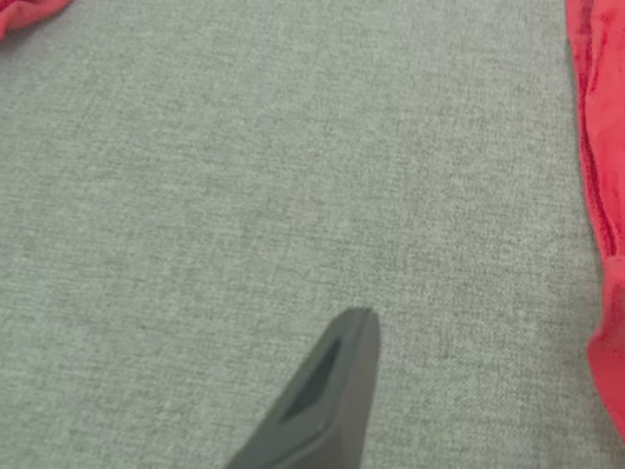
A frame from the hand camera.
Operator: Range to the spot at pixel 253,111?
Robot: 0.212 m
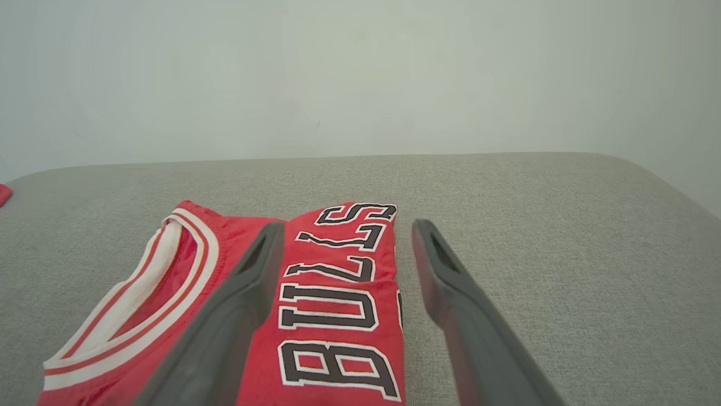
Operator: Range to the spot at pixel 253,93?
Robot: 0.633 m
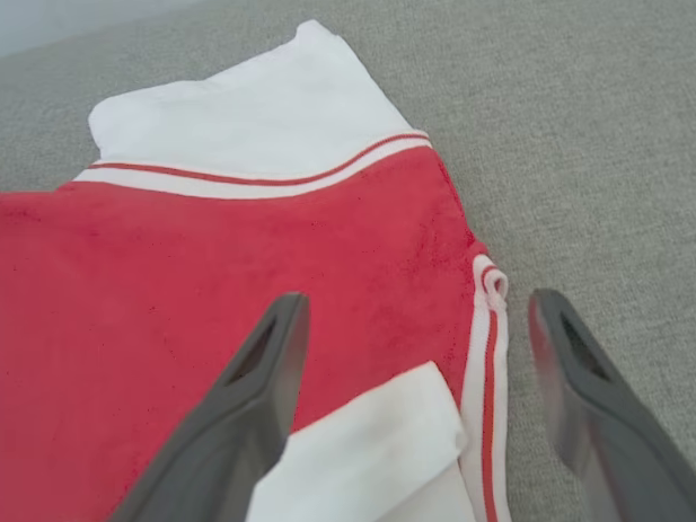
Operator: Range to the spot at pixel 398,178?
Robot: 0.217 m
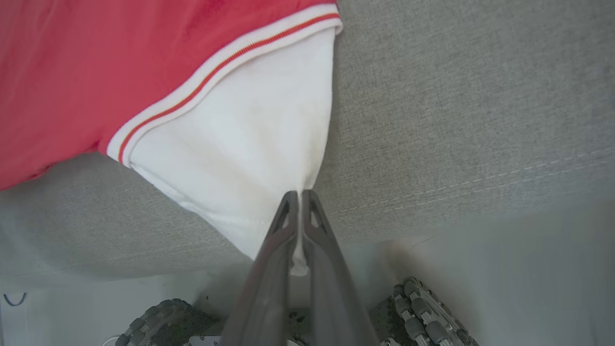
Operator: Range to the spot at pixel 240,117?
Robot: 0.135 m
